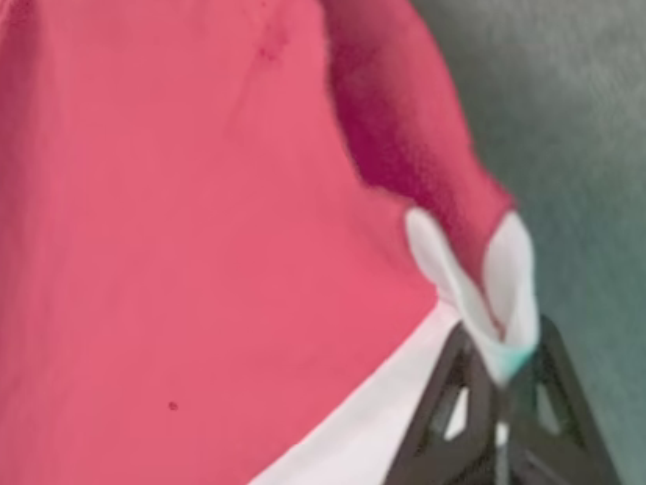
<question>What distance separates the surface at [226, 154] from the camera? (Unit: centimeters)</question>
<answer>The surface at [226, 154] sits about 17.5cm away.</answer>
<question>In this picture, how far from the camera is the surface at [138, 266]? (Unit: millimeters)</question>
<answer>Close to 201mm.</answer>
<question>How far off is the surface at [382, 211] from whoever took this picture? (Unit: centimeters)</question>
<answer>13.4cm.</answer>
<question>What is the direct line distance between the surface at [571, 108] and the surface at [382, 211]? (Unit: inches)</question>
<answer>My estimate is 1.7in.</answer>
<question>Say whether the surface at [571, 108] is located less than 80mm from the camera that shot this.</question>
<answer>nope</answer>
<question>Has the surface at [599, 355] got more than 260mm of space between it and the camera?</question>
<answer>nope</answer>
